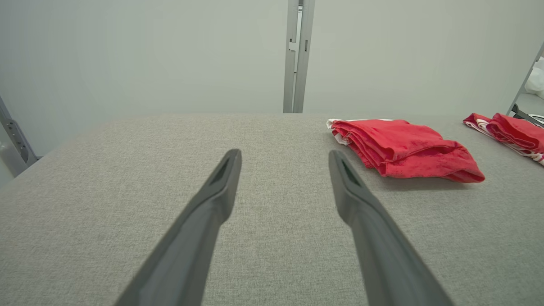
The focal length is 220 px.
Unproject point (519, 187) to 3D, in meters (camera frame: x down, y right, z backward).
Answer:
(0.053, 0.371, -0.301)

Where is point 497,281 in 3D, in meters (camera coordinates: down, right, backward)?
(0.128, 0.224, -0.202)

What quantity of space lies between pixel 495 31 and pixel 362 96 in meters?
0.54

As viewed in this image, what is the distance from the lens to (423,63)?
2.552 feet

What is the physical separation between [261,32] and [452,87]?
79.1 centimetres

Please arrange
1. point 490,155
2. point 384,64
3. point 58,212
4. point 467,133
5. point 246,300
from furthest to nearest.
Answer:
point 384,64 → point 467,133 → point 490,155 → point 58,212 → point 246,300

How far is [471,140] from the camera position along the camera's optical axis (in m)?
0.42

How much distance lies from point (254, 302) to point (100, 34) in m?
0.85

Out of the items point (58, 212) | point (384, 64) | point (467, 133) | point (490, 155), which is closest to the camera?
point (58, 212)

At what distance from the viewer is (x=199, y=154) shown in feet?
1.14

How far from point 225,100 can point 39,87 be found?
0.63m

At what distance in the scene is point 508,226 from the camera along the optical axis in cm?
24.8

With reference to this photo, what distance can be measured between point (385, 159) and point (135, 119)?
1.592 feet

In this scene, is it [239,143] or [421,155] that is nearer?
[421,155]

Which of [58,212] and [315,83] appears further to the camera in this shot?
[315,83]

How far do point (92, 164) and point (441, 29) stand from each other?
3.438 ft

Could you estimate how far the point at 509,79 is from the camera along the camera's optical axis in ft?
2.74

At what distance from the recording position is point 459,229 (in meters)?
0.24

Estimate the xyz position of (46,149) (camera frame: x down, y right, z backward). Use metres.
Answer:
(-0.013, -0.897, -0.852)

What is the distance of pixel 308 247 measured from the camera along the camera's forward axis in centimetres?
22.5

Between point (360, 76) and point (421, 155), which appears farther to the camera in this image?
point (360, 76)

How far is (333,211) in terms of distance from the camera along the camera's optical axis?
0.26m

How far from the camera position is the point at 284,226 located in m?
0.24
